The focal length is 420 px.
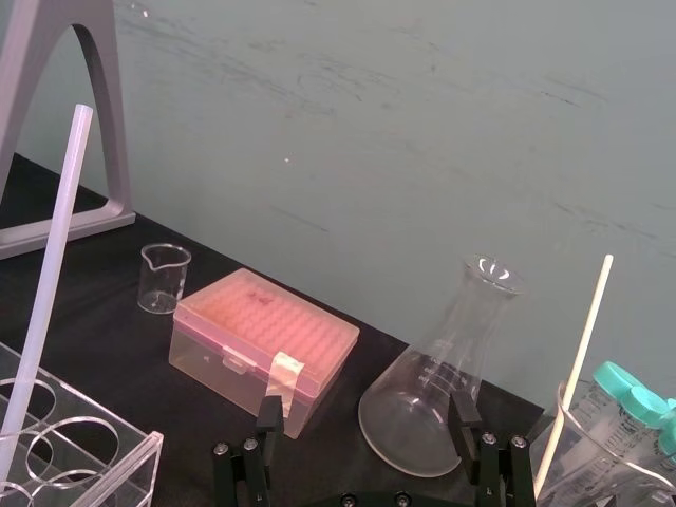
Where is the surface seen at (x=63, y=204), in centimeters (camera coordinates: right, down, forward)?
(-12.4, -2.5, 18.4)

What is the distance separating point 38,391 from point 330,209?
50.4 cm

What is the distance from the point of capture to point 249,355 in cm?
27.7

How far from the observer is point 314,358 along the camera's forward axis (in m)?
0.288

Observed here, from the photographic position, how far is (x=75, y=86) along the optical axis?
30.73 inches

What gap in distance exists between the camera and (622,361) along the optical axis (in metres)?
0.618

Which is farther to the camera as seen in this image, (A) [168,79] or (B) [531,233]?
(A) [168,79]

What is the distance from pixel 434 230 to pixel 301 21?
0.375 metres

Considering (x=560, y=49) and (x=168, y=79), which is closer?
(x=560, y=49)

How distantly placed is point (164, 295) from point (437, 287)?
454 millimetres

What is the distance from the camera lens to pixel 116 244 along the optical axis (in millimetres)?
423

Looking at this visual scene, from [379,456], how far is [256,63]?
607 millimetres

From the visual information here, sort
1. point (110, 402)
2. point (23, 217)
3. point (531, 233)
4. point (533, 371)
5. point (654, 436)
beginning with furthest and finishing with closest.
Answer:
point (533, 371), point (531, 233), point (23, 217), point (110, 402), point (654, 436)

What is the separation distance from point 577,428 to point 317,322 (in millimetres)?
187

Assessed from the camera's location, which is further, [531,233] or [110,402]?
[531,233]

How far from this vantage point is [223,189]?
75.6 cm

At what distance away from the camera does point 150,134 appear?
0.768 m

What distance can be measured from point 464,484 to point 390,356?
0.138 m

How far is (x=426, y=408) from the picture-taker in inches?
11.03

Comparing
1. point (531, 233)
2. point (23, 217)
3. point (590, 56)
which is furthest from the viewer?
point (531, 233)

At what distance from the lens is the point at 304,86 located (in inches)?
25.53

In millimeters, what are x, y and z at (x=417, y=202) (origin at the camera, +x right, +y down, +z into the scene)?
(118, -90, 649)

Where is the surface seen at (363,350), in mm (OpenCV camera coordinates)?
(21, 88, 407)
